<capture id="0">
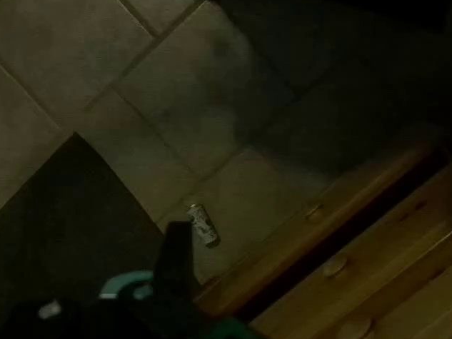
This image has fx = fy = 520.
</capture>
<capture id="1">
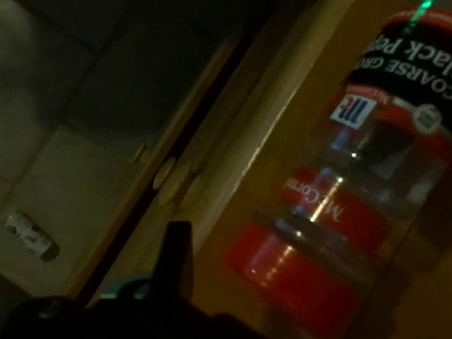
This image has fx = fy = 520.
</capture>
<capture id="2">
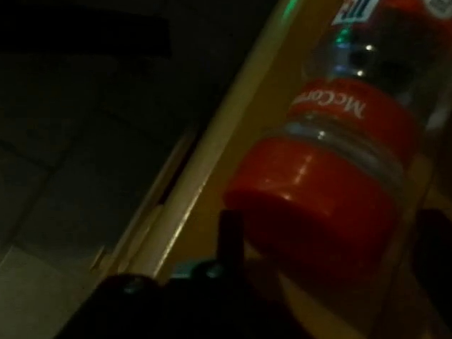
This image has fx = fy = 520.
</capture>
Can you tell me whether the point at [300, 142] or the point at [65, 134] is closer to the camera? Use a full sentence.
Between the point at [300, 142] and the point at [65, 134], the one more in the foreground is the point at [300, 142].
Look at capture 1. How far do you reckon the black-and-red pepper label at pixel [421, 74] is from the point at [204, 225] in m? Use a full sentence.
The estimated distance from the point at [204, 225] to the black-and-red pepper label at pixel [421, 74] is 0.1 m.
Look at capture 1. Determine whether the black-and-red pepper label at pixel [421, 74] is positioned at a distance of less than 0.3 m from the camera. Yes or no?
yes
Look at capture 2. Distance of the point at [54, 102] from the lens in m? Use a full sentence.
Relative to the camera, the point at [54, 102] sits at a depth of 1.0 m.
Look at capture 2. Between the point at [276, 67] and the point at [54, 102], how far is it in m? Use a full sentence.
The point at [54, 102] and the point at [276, 67] are 0.9 m apart.
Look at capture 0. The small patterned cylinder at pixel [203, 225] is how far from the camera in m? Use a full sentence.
The camera is separated from the small patterned cylinder at pixel [203, 225] by 1.2 m.
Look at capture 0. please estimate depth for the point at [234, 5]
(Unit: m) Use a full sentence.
The estimated depth of the point at [234, 5] from the camera is 1.1 m.
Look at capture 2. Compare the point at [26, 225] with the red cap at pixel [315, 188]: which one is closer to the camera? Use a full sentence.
Weighing the point at [26, 225] against the red cap at pixel [315, 188] for camera distance, the nearer is the red cap at pixel [315, 188].
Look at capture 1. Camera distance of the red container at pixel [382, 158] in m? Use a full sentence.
The camera's distance to the red container at pixel [382, 158] comes out to 0.2 m.
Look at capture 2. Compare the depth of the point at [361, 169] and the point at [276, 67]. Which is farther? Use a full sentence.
Of the point at [361, 169] and the point at [276, 67], the one with the larger depth is the point at [276, 67].
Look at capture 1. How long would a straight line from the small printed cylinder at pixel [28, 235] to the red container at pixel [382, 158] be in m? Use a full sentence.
The segment joining the small printed cylinder at pixel [28, 235] and the red container at pixel [382, 158] has a length of 0.9 m.
